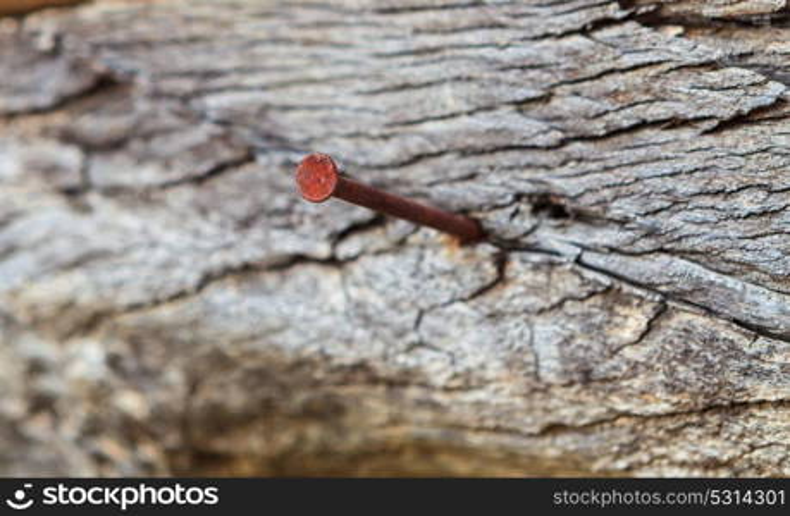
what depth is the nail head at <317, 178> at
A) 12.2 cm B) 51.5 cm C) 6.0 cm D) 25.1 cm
D)
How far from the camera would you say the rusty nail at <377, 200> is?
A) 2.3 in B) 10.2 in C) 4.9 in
B)
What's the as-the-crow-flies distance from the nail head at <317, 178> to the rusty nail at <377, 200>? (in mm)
14 mm
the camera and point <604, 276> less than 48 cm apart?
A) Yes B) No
A)
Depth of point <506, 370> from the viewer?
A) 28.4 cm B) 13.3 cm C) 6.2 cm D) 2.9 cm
A)
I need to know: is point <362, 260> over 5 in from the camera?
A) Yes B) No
A)
